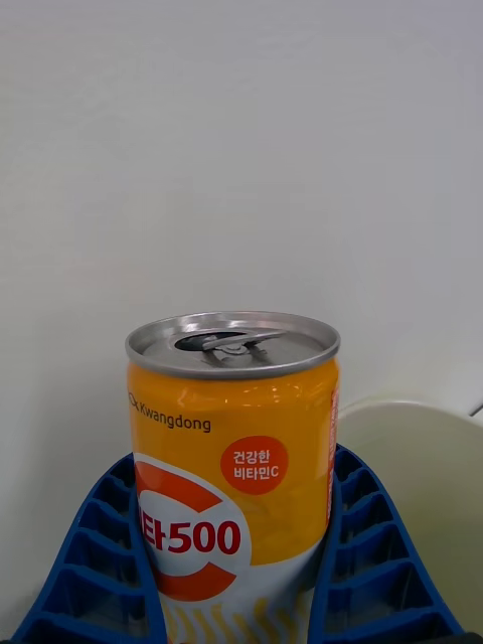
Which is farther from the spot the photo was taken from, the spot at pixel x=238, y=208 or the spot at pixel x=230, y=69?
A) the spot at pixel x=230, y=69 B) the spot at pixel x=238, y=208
B) the spot at pixel x=238, y=208
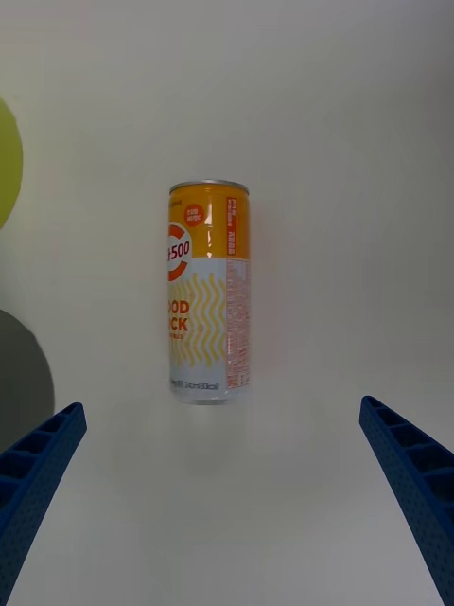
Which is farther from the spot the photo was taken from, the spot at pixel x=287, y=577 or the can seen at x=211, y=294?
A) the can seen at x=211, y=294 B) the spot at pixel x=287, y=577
B) the spot at pixel x=287, y=577
